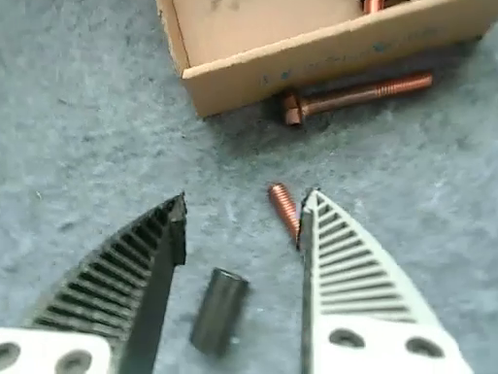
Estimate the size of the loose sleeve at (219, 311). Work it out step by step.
Actual size ≈ 3.4 cm
Edge pixels: (204, 352), (233, 274)
Size in pixels = √((233 - 204)² + (352 - 274)²) = 83 px
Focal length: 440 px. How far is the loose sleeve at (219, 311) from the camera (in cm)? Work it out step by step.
Depth = focal length × actual size / size in pixels = 440 × 3.4 / 83 = 18.0 cm
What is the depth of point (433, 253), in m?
0.194
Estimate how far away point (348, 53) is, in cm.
19.9
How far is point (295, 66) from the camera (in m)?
0.198
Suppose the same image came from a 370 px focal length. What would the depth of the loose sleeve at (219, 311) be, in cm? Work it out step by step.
Depth = focal length × actual size / size in pixels = 370 × 3.4 / 83 = 15.2 cm
